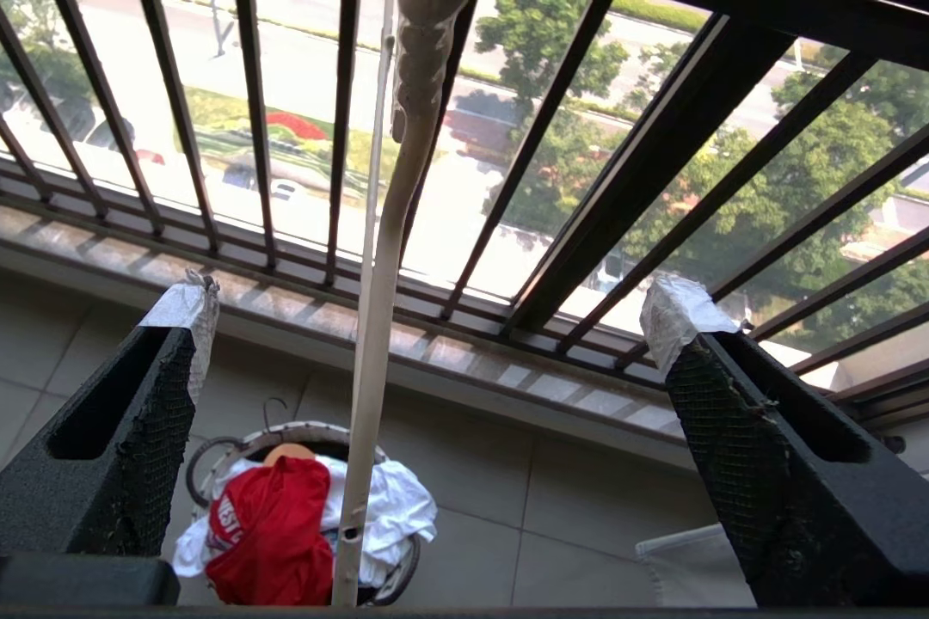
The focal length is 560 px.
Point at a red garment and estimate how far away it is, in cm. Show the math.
Location: (272, 570)
Edges: (211, 530), (319, 530)
Size in pixels = 319 - 211 = 108 px
True size ~ 17.1 cm
Depth = focal length * true size / size in pixels = 560 * 17.1 / 108 = 88.7 cm
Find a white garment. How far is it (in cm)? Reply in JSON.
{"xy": [402, 510], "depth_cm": 94.2}
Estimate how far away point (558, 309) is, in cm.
111.8
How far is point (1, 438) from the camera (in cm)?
127.3
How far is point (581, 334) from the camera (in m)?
1.080
